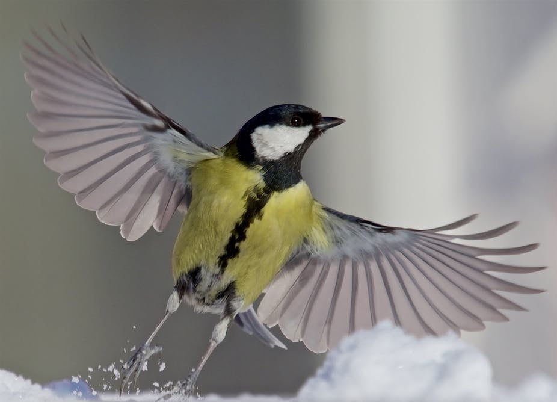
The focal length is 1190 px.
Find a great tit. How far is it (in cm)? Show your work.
Position in the image: (252, 217)
Edge pixels: (32, 112), (480, 329)
Apparent size = √((480 - 32)² + (329 - 112)²) = 498 px
True size ≈ 17.3 cm
Depth = focal length × true size / apparent size = 1190 × 17.3 / 498 = 41.3 cm
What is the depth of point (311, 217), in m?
0.401
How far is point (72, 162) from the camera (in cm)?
41.4
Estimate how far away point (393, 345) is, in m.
0.310
